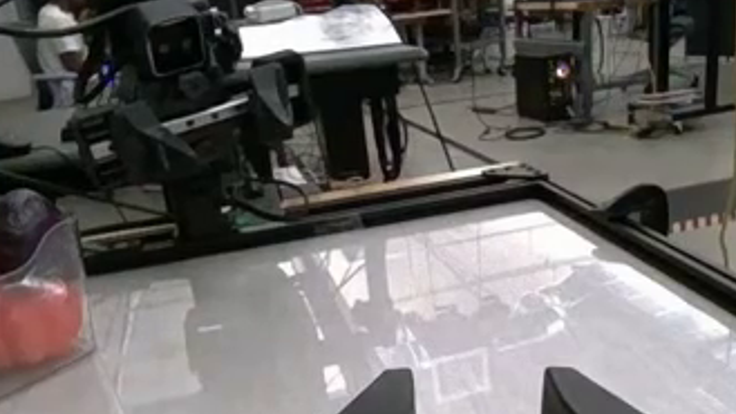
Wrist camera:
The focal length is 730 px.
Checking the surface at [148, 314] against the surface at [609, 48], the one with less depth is the surface at [148, 314].
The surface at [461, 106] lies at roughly 4994 mm from the camera.
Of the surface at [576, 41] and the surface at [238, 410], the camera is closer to the surface at [238, 410].
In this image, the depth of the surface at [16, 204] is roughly 515 mm.
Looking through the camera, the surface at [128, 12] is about 577 mm away.
